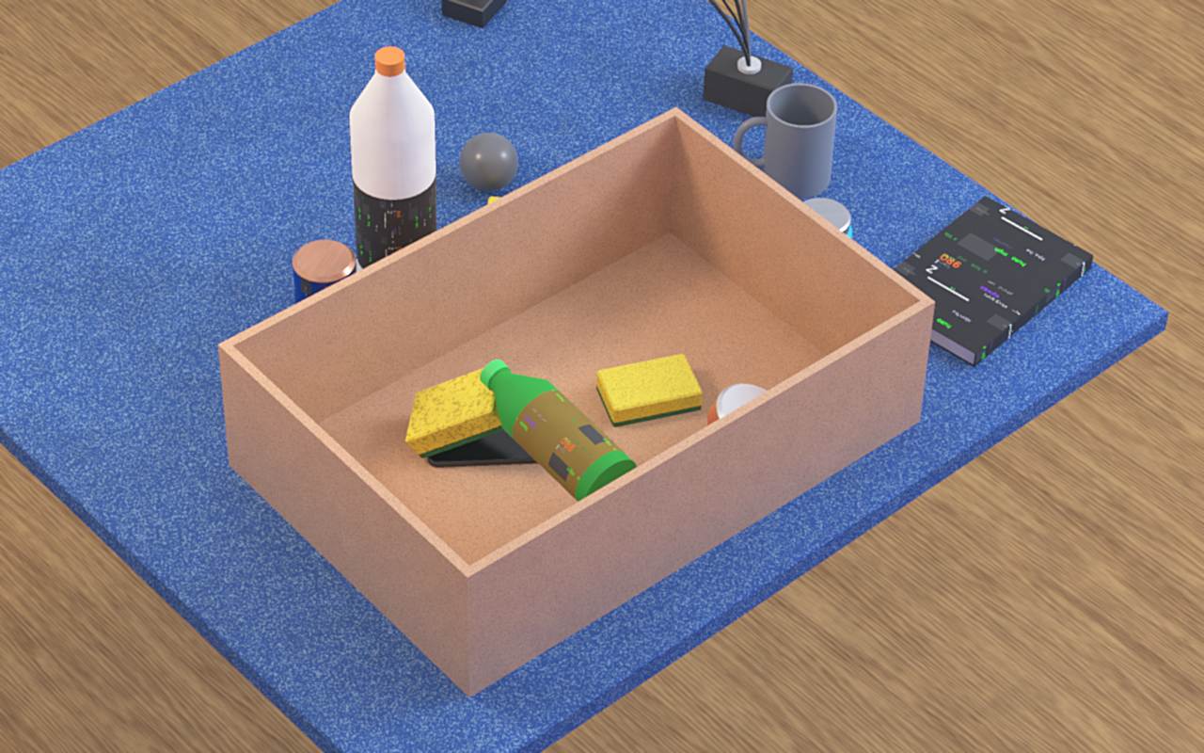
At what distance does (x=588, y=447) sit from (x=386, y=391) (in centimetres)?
32.0

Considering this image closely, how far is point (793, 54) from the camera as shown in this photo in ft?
17.012

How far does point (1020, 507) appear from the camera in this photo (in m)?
4.428

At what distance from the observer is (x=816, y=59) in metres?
5.175

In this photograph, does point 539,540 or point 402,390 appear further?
point 402,390

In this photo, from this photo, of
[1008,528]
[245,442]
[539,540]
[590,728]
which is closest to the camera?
[539,540]

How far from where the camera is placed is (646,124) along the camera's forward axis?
3298mm

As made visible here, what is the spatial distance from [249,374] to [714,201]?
0.595 meters

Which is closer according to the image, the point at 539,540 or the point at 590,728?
the point at 539,540

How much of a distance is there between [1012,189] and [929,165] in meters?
1.446

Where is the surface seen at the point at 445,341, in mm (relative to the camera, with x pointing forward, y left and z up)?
(3263, 167, 38)

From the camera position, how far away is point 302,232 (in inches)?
134.54

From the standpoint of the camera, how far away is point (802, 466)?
311.1 cm

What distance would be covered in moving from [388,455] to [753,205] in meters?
0.474

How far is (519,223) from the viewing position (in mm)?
3234

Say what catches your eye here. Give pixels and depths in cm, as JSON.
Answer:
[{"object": "sponge", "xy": [648, 390], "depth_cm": 320.4}]

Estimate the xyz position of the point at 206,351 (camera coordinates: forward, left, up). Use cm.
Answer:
(327.6, 42.2, 2.7)

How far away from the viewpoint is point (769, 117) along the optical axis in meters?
3.425
